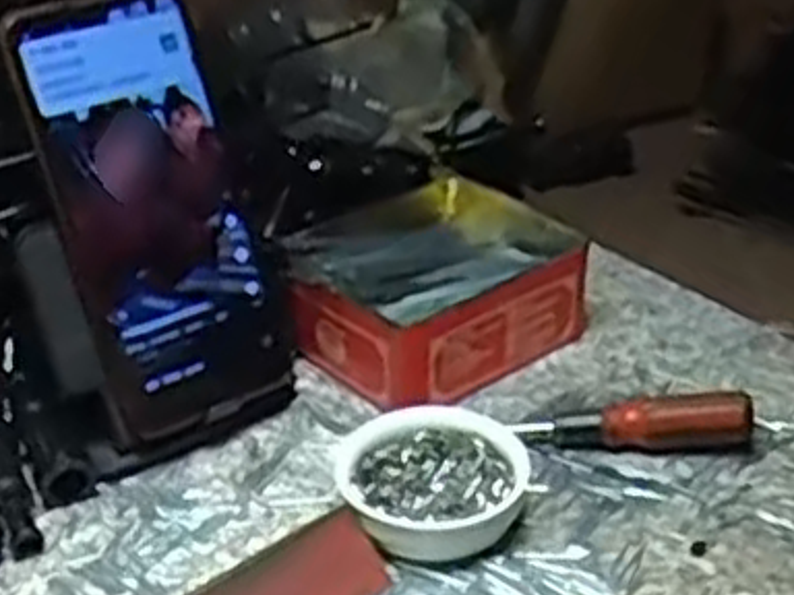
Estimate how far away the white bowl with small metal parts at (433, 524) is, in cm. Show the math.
Opposite edges: (336, 485), (529, 485)
True size ≈ 7.4 cm
Size in pixels = 529 - 336 = 193 px
Focal length ≈ 1300 px
Distance from the camera = focal length * true size / size in pixels = 1300 * 7.4 / 193 = 49.8 cm
